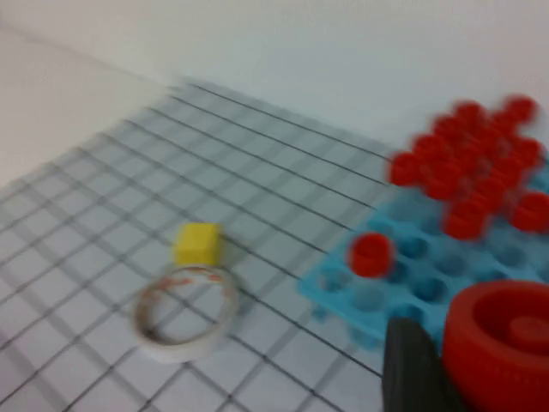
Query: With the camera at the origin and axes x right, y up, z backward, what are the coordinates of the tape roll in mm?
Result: (-82, -109, -409)
